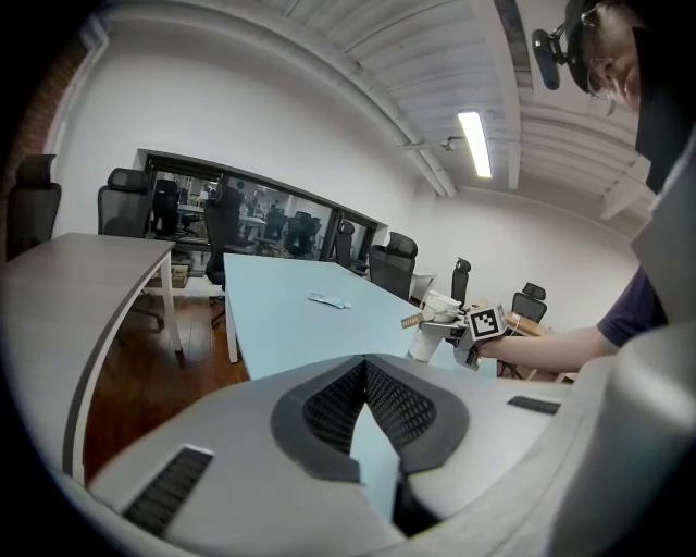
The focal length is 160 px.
Pixel x=493, y=187 or pixel x=459, y=134: which one is farther away from the camera? Format: JSON
Answer:
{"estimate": "pixel x=493, y=187"}
How far off is pixel x=220, y=288 from whoever took this picture, in feet? No need to be exact. Format: JSON
Answer:
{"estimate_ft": 5}
how about pixel x=273, y=194, is it farther than 10 ft from the camera
Format: JSON
Answer:
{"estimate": false}
Tell me the distance from the viewpoint to pixel x=434, y=150. In feet, please. No need to be exact. Format: JSON
Answer:
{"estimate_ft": 8}
What's the z-distance of pixel x=429, y=205 from the camera, in feet? No need to be exact. Format: JSON
Answer:
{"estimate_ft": 10}
dist pixel x=493, y=187 to pixel x=389, y=143, in feet? No need to be exact. Format: JSON
Answer:
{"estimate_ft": 6}
What's the distance to pixel x=389, y=143 from the camera position, in feet? No need to be exact. Format: JSON
Answer:
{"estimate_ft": 7}
